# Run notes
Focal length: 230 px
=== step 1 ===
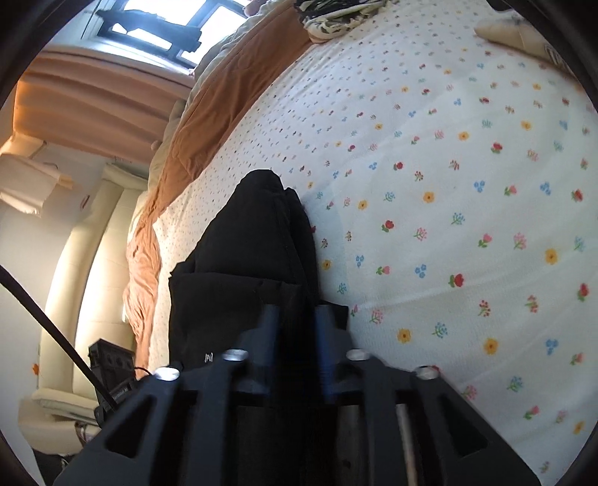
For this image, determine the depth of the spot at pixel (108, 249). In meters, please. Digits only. 1.179
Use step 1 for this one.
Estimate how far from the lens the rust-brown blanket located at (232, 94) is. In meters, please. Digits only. 0.599
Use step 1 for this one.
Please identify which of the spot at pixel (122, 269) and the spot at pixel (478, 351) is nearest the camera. spot at pixel (478, 351)
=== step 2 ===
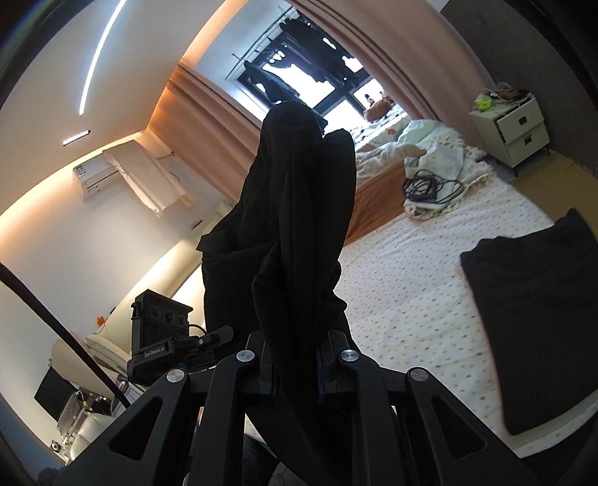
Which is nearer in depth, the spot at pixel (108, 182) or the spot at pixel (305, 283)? spot at pixel (305, 283)
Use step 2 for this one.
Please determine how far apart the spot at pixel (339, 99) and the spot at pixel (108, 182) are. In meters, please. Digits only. 2.383
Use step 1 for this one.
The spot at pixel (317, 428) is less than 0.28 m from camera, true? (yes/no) yes
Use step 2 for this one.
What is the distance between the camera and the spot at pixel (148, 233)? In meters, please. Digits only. 1.714
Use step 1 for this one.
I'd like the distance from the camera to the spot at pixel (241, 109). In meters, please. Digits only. 0.624
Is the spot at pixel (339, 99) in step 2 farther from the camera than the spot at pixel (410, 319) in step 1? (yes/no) yes
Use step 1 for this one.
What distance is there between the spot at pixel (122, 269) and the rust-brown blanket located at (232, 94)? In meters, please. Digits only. 1.200
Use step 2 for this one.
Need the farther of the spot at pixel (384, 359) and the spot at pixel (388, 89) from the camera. spot at pixel (388, 89)
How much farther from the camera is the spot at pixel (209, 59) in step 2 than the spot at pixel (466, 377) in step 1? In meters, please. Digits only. 1.547
